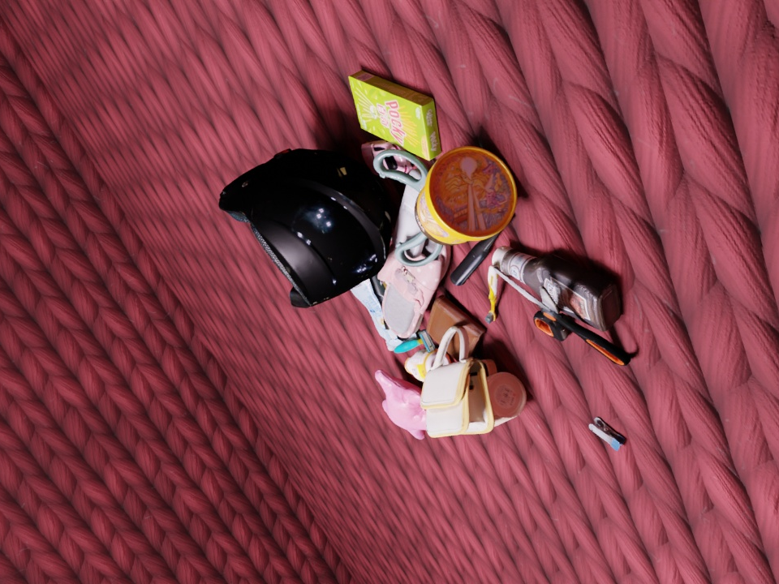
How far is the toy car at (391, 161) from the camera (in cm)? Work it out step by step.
Opposite edges: (363, 159), (415, 167)
Actual span across the view ≈ 7.9 cm
Span in the image = √((415 - 363)² + (167 - 159)²) = 53 px
Focal length ≈ 740 px
Depth = focal length · actual span / span in the image = 740 · 7.9 / 53 = 110.3 cm
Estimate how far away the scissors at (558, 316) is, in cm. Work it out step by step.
Opposite edges: (496, 267), (610, 360)
Actual span across the view ≈ 18.8 cm
Span in the image = √((610 - 496)² + (360 - 267)²) = 147 px
Depth = focal length · actual span / span in the image = 740 · 18.8 / 147 = 94.6 cm
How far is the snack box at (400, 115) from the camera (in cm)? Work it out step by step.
Opposite edges: (348, 76), (441, 152)
Actual span across the view ≈ 16.8 cm
Span in the image = √((441 - 348)² + (152 - 76)²) = 120 px
Depth = focal length · actual span / span in the image = 740 · 16.8 / 120 = 103.6 cm
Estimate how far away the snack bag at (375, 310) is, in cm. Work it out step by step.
Opposite edges: (361, 282), (409, 351)
Actual span across the view ≈ 16.1 cm
Span in the image = √((409 - 361)² + (351 - 282)²) = 84 px
Depth = focal length · actual span / span in the image = 740 · 16.1 / 84 = 141.8 cm
